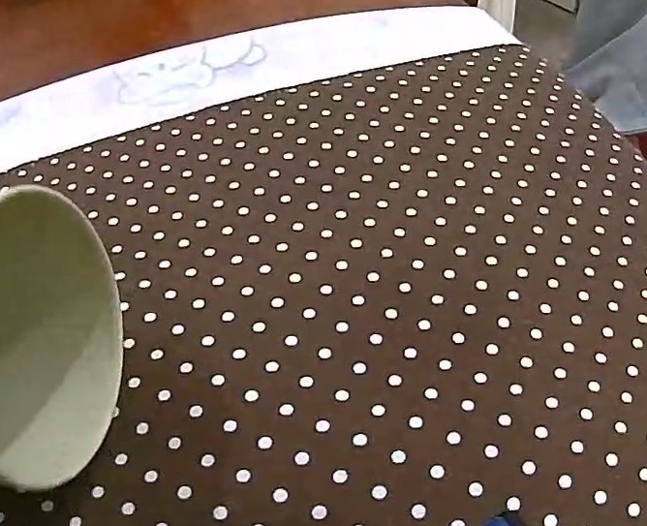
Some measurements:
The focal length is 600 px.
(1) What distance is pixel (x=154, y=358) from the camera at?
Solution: Roughly 18.8 centimetres from the viewpoint.
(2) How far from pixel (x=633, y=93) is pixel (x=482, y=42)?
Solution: ~18.8 centimetres
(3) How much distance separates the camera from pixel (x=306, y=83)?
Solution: Somewhere near 29.3 centimetres.
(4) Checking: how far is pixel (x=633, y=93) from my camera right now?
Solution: Close to 42.0 centimetres.
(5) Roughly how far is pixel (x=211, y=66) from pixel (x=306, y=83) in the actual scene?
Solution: Close to 5.6 centimetres.
